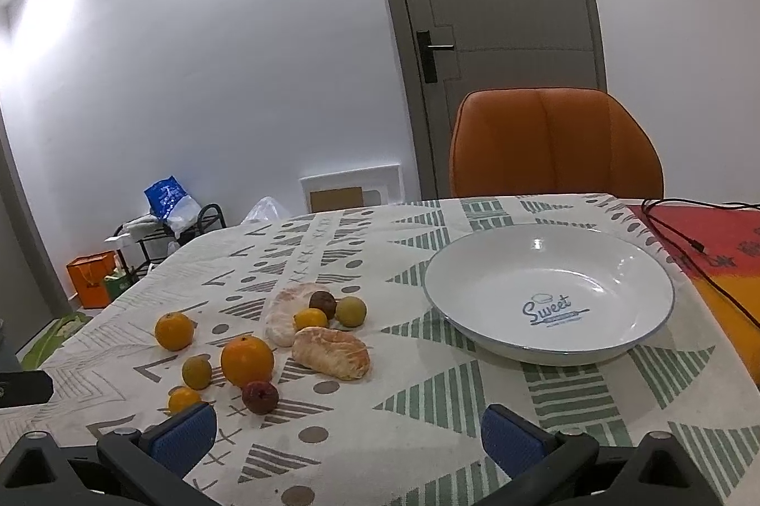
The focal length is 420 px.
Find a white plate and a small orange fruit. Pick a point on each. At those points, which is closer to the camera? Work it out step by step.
White plate: at (536, 294), depth ≈ 33.7 cm
Small orange fruit: at (246, 360), depth ≈ 29.9 cm
Comparison: 29.9 < 33.7
Closer: small orange fruit
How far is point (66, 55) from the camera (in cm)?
168.1
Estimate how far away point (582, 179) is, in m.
0.754
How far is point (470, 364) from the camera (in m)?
0.285
